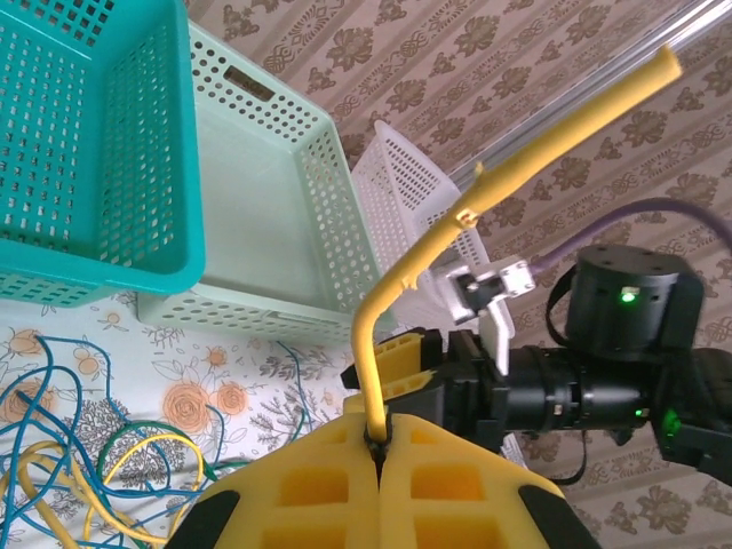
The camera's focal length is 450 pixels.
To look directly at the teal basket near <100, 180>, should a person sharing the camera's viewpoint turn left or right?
left
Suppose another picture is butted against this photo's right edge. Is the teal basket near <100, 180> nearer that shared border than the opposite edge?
no
